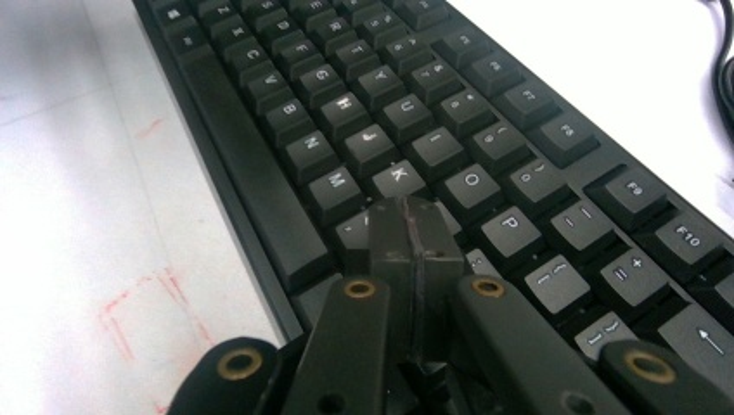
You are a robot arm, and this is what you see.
Of the keyboard and the space bar, the one sitting further away is the keyboard.
